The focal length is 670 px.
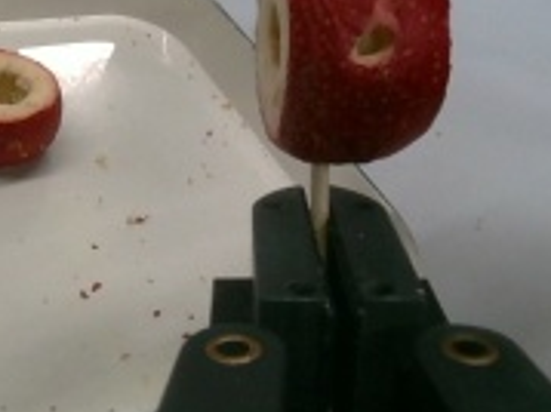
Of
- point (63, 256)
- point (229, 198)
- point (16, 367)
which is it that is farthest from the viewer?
point (229, 198)

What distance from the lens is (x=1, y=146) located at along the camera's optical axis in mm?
155

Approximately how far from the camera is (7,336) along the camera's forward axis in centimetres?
13.7

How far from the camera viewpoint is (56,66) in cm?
19.8

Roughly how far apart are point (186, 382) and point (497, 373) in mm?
29

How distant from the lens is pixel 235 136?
0.684 ft

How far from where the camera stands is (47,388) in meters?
0.134

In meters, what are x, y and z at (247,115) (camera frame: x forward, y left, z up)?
(0.215, 0.009, 0.029)

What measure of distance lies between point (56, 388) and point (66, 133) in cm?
7.5

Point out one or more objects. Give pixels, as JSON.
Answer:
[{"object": "thin wooden skewer", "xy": [321, 189]}]

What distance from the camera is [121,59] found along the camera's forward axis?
21.2 cm

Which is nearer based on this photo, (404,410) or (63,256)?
(404,410)

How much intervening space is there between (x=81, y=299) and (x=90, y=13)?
112mm

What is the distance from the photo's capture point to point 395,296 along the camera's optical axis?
0.238ft

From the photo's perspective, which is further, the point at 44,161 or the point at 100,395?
the point at 44,161

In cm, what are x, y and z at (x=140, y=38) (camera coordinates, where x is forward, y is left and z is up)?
(22.3, 4.6, 5.6)

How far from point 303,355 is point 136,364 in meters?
0.080

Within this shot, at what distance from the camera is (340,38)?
0.070 metres
